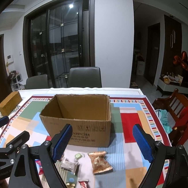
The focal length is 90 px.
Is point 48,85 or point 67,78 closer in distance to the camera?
point 48,85

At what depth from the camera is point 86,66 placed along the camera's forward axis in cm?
151.5

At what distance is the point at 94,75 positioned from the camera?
965 mm

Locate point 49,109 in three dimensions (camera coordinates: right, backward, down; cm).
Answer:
(-17.7, -31.5, 5.6)

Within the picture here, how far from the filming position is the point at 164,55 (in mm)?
1626

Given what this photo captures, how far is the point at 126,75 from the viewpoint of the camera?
1389 millimetres

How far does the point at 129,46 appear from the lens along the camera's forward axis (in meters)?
1.141

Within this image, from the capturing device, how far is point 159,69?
75.86 inches

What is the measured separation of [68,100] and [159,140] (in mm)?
442

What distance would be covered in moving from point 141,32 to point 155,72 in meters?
2.010

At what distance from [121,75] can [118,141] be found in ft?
4.107

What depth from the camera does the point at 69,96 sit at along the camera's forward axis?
0.367 m

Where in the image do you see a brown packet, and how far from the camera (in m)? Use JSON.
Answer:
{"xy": [100, 162], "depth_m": 0.215}

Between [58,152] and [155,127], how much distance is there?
0.446 metres

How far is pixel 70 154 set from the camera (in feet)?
0.895

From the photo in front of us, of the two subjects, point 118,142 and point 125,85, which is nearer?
point 118,142

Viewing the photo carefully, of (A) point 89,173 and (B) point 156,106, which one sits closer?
(A) point 89,173

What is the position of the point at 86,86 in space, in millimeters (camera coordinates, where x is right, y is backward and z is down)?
(-83, -988, -79)
